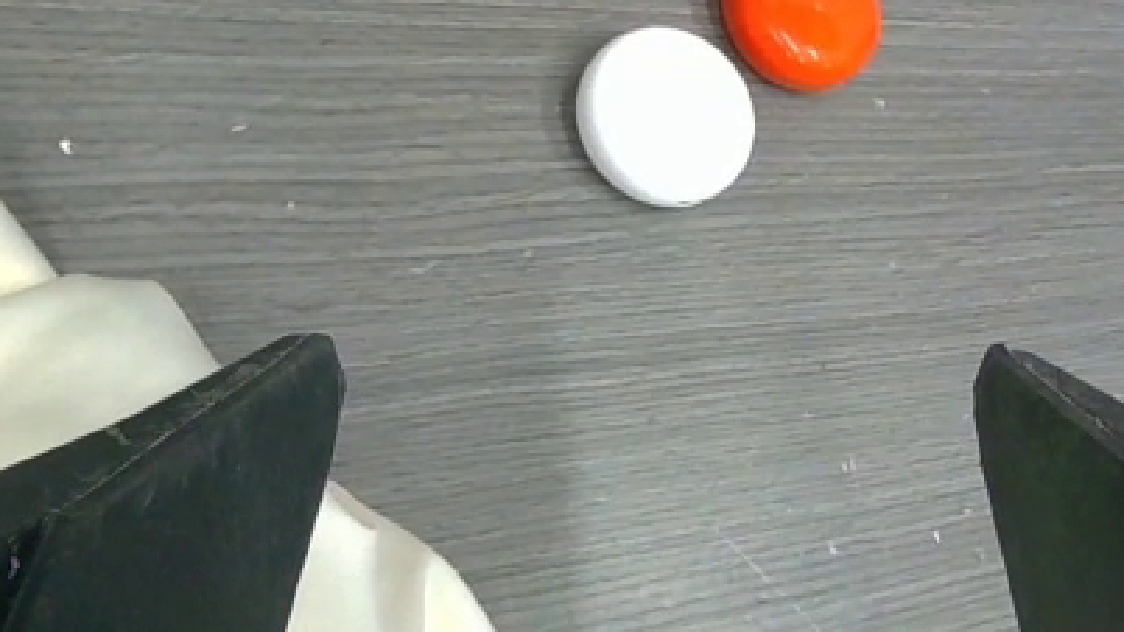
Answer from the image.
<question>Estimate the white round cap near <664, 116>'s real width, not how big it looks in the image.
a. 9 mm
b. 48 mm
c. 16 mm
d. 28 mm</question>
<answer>b</answer>
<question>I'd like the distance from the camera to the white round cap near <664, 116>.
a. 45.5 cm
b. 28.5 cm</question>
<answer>b</answer>
